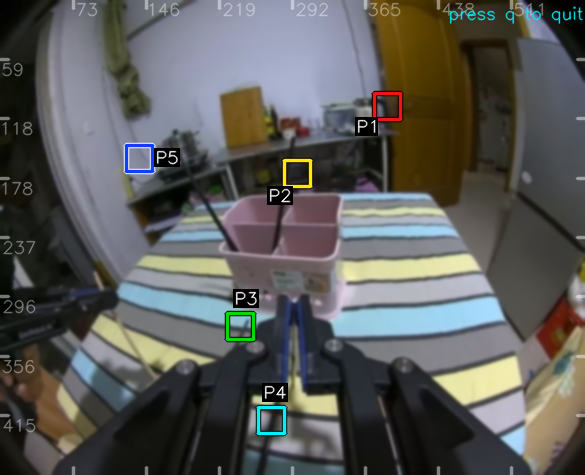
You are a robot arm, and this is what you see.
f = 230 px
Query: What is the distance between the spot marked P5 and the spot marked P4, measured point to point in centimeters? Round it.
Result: 183 cm
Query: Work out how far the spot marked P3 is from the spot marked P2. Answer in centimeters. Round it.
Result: About 149 cm, straight-line.
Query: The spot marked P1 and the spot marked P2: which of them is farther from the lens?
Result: My answer is the spot marked P2.
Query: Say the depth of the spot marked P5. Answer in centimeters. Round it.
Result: Its depth is about 134 cm.
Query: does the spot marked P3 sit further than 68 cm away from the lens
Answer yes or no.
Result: no
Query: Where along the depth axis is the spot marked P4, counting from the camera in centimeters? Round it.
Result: It's about 19 cm away.
